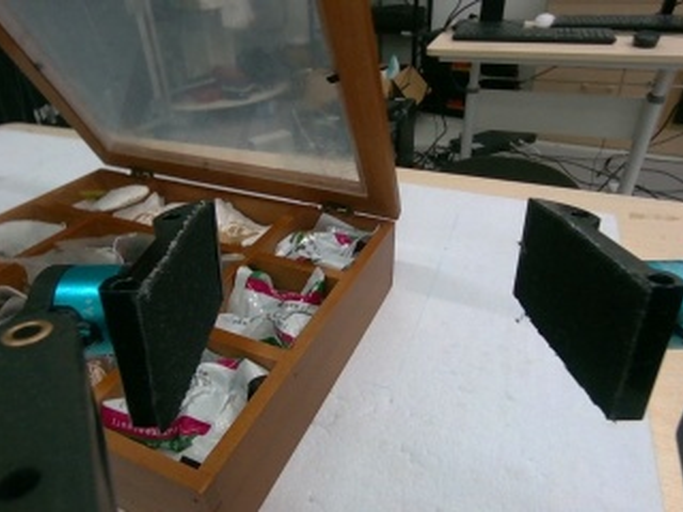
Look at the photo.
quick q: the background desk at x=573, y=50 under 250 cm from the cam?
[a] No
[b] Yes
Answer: b
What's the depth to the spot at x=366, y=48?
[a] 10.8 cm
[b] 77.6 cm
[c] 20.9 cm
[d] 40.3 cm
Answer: c
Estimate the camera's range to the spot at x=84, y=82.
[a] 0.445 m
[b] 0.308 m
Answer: b
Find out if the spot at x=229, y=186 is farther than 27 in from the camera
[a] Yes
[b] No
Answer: b
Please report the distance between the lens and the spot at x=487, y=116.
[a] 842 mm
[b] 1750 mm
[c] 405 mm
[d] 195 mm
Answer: b
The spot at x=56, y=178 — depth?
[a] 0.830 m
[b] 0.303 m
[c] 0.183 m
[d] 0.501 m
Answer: d
